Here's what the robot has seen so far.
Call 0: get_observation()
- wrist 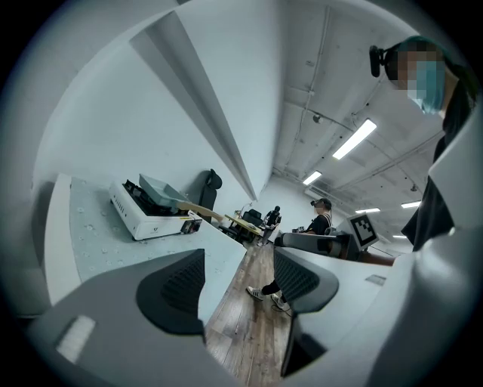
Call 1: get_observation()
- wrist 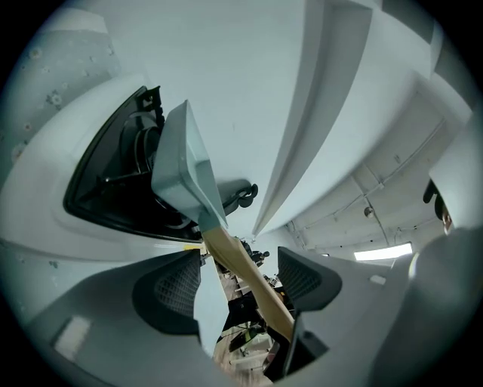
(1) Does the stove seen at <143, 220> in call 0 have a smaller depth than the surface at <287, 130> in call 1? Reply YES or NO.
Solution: YES.
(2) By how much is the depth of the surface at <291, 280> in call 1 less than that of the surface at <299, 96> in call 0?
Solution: 1447 mm.
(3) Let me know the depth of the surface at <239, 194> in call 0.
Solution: 2389 mm.
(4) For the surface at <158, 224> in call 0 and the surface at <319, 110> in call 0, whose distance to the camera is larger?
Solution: The surface at <319, 110> in call 0.
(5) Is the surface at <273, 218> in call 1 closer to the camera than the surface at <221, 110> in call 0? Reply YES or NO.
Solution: NO.
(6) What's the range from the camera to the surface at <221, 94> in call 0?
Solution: 565 mm.
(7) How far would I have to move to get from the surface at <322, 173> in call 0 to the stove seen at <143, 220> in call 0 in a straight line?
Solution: 3945 mm.
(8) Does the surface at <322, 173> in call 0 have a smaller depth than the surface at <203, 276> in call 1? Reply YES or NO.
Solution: NO.
